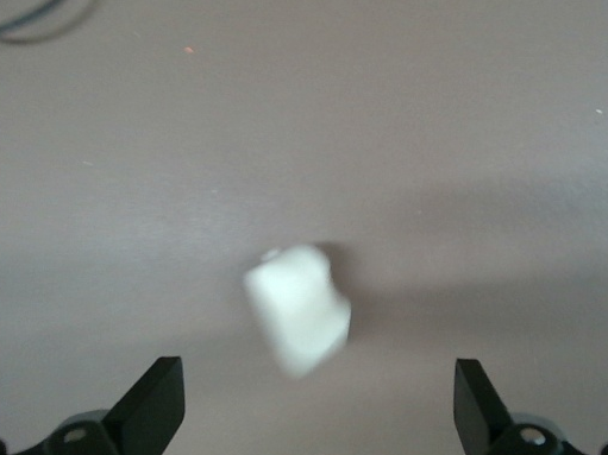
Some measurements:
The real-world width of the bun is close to 6 cm.
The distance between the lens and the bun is 31 cm.
